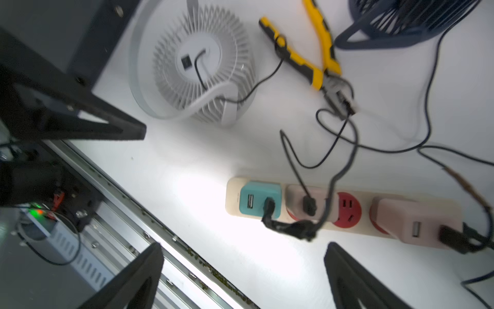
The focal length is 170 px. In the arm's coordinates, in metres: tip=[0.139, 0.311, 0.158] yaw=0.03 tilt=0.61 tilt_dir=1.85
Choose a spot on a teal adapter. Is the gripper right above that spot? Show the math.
Teal adapter: pixel (260, 200)
Going straight down, the gripper lands at: (256, 218)
Gap right in the picture ≈ 0.003 m
Gap up in the picture ≈ 0.016 m
Picture right, in the arm's axes = (cos(yaw), sin(yaw)) = (cos(0.03), sin(0.03)) = (1.000, 0.030)
Picture up, in the arm's axes = (-sin(yaw), cos(yaw)) = (-0.030, 1.000)
Move = gap right * picture right + gap up * picture up = 0.003 * (1.000, 0.030) + 0.016 * (-0.030, 1.000) = (0.003, 0.016) m
Goal = tip + move = (0.139, 0.311) + (0.003, 0.016) = (0.142, 0.327) m
Length of the move = sqrt(0.003^2 + 0.016^2) = 0.016 m
Lined up (within 0.02 m)? 0.016 < 0.02, so yes
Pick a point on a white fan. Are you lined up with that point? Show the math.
White fan: pixel (192, 63)
Going straight down, the gripper lands at: (256, 218)
Gap right in the picture ≈ -0.076 m
Gap up in the picture ≈ 0.159 m
Picture right, in the arm's axes = (cos(yaw), sin(yaw)) = (cos(0.03), sin(0.03)) = (1.000, 0.030)
Picture up, in the arm's axes = (-sin(yaw), cos(yaw)) = (-0.030, 1.000)
Move = gap right * picture right + gap up * picture up = -0.076 * (1.000, 0.030) + 0.159 * (-0.030, 1.000) = (-0.081, 0.157) m
Goal = tip + move = (0.139, 0.311) + (-0.081, 0.157) = (0.058, 0.468) m
Length of the move = sqrt((-0.081)^2 + 0.157^2) = 0.177 m
Lined up (within 0.02 m)? 0.177 >= 0.02, so no
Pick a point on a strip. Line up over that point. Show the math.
Strip: pixel (347, 211)
Going straight down, the gripper lands at: (256, 218)
Gap right in the picture ≈ 0.096 m
Gap up in the picture ≈ 0.002 m
Picture right, in the arm's axes = (cos(yaw), sin(yaw)) = (cos(0.03), sin(0.03)) = (1.000, 0.030)
Picture up, in the arm's axes = (-sin(yaw), cos(yaw)) = (-0.030, 1.000)
Move = gap right * picture right + gap up * picture up = 0.096 * (1.000, 0.030) + 0.002 * (-0.030, 1.000) = (0.096, 0.005) m
Goal = tip + move = (0.139, 0.311) + (0.096, 0.005) = (0.235, 0.316) m
Length of the move = sqrt(0.096^2 + 0.005^2) = 0.096 m
Already lined up (within 0.02 m)? 0.096 >= 0.02, so no
